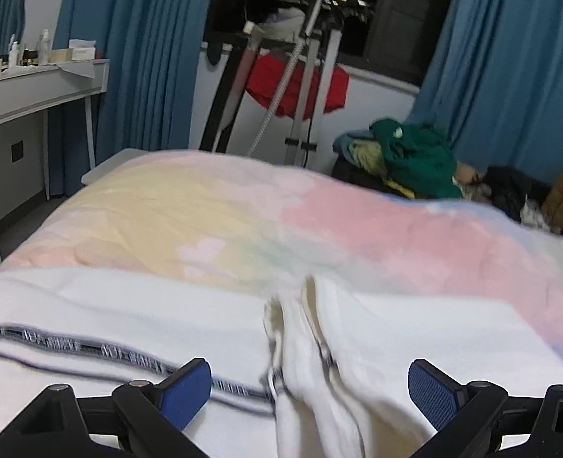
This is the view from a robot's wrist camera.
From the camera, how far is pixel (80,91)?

1392 mm

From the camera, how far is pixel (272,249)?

463 mm

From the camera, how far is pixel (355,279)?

458 mm

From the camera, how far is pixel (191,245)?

423 mm

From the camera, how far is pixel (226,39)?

1668 mm

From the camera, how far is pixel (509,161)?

1707 mm

